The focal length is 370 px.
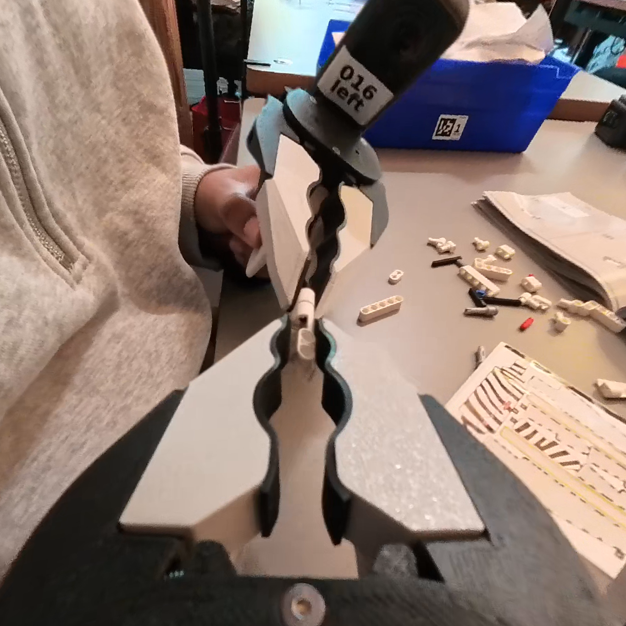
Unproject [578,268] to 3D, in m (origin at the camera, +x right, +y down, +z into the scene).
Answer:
(0.230, -0.036, 0.333)

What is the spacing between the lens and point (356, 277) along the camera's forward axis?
0.317m

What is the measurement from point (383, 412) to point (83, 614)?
0.066 metres

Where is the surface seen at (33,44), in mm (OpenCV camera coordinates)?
(-112, -105, 158)

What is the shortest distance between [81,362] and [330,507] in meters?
0.162

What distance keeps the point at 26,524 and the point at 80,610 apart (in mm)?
121

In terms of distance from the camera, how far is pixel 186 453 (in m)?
0.074

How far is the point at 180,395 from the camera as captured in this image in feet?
0.299

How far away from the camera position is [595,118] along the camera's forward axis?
736mm

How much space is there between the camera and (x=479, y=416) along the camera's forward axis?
0.222m

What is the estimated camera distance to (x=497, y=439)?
21.2 cm

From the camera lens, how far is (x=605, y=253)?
34.5cm

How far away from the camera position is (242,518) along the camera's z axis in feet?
0.211

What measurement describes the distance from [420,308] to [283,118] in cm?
16.5

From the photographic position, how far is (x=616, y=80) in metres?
2.417

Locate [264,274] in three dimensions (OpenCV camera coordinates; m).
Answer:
(-0.038, -0.028, 0.289)
